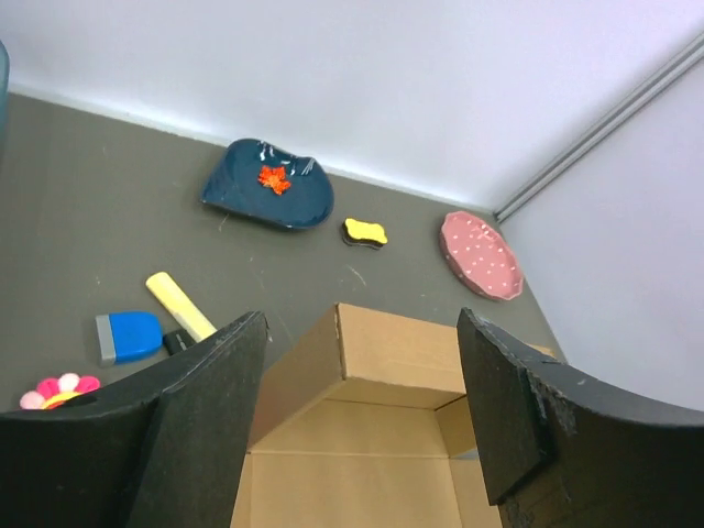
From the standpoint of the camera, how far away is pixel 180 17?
1.571 ft

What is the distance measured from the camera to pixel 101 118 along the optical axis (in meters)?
0.526

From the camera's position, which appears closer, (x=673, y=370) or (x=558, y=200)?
(x=673, y=370)

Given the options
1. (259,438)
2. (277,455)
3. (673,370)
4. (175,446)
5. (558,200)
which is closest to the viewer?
(175,446)

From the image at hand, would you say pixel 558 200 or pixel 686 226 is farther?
pixel 558 200

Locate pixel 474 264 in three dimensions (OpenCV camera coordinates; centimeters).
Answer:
(21.4, 0.0, 78.8)

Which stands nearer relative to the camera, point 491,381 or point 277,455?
point 491,381

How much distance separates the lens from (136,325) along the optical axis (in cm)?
39.1

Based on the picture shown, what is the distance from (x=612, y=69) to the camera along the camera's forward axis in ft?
2.384

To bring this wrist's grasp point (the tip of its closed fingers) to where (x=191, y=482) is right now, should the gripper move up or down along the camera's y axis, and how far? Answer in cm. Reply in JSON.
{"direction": "down", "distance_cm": 2.5}

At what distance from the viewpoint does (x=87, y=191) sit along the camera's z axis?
0.460 meters

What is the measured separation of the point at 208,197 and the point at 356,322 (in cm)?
29.0

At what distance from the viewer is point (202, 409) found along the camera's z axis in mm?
92

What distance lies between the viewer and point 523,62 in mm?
662

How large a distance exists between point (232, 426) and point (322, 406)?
37.6cm

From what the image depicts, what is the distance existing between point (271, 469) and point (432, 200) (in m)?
0.600

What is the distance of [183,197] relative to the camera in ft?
1.729

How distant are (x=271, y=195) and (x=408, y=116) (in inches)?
10.47

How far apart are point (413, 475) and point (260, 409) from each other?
20.8 cm

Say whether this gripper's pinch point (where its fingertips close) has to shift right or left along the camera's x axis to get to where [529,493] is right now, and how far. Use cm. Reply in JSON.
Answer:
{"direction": "right", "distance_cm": 3.4}

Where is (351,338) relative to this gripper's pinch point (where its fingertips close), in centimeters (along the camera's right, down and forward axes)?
(-0.5, 3.3, 15.9)

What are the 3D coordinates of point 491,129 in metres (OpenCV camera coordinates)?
(0.241, -0.244, 0.772)

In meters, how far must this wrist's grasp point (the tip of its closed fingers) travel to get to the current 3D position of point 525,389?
0.071

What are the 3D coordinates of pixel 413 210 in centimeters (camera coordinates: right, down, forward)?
(10.2, -10.0, 79.2)

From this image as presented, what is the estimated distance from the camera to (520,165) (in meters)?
0.888

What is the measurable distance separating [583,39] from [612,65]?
0.102 m

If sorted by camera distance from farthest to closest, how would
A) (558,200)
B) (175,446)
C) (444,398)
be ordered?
1. (558,200)
2. (444,398)
3. (175,446)
